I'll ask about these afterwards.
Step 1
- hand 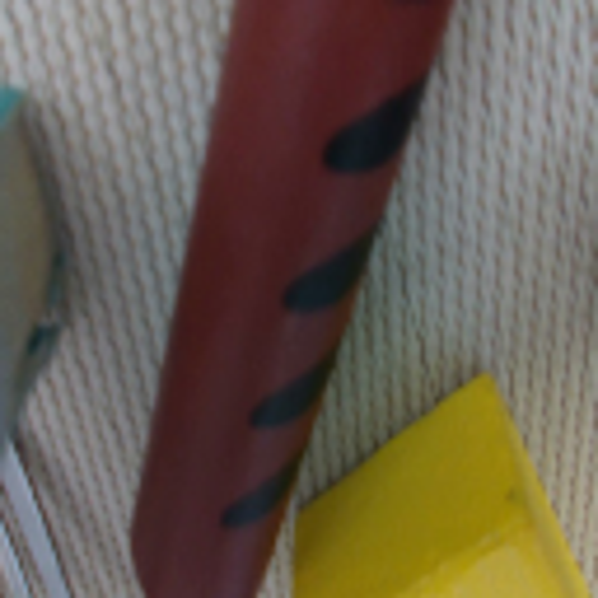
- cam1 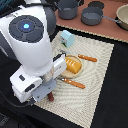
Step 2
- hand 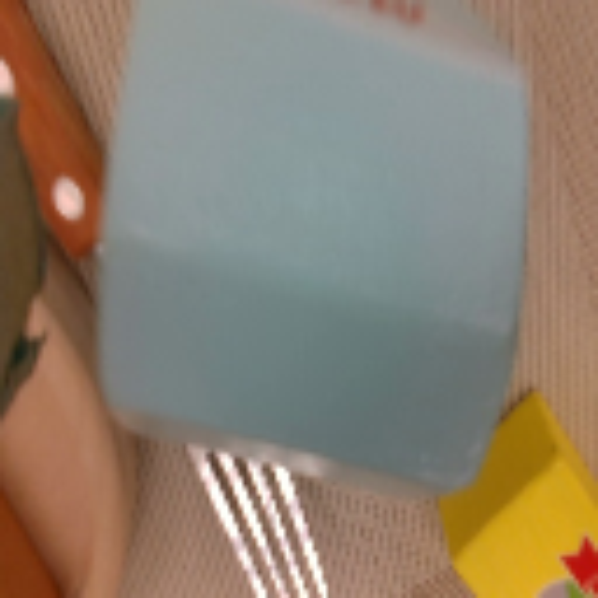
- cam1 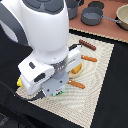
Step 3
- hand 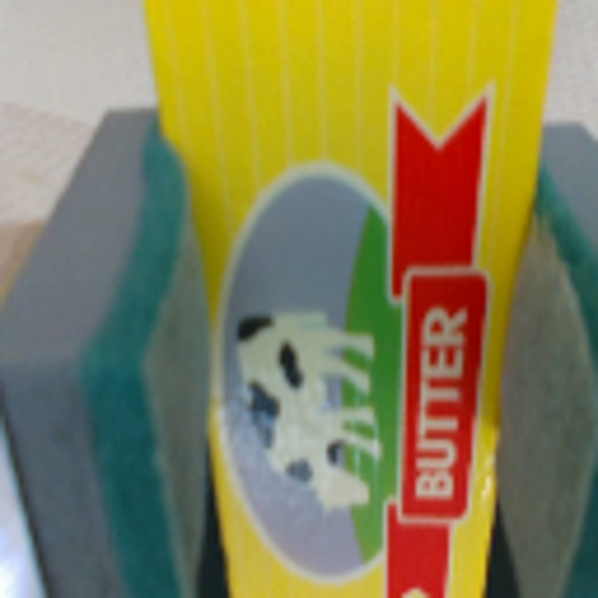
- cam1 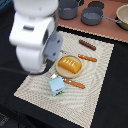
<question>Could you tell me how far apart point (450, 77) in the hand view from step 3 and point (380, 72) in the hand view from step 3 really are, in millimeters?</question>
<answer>About 8 mm</answer>
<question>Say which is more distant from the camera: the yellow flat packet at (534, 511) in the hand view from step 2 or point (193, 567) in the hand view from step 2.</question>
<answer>Point (193, 567) in the hand view from step 2</answer>
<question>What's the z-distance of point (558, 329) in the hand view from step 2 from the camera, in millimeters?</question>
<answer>About 146 mm</answer>
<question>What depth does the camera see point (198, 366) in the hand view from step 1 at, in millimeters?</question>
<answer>About 55 mm</answer>
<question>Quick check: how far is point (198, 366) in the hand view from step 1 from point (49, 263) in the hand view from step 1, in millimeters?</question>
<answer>About 24 mm</answer>
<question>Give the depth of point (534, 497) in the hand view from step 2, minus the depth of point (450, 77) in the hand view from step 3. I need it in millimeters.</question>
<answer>80 mm</answer>
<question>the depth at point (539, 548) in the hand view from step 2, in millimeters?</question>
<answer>About 149 mm</answer>
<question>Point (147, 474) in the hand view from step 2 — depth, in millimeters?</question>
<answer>About 168 mm</answer>
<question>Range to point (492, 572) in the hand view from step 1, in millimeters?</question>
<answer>About 60 mm</answer>
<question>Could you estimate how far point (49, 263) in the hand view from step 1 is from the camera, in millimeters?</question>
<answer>About 66 mm</answer>
